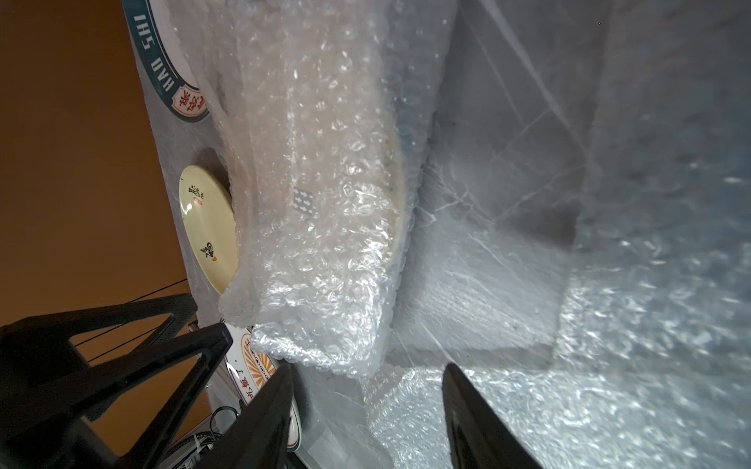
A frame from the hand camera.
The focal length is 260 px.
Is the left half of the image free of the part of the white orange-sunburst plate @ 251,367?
No.
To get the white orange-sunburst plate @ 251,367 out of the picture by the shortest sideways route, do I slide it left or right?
Left.
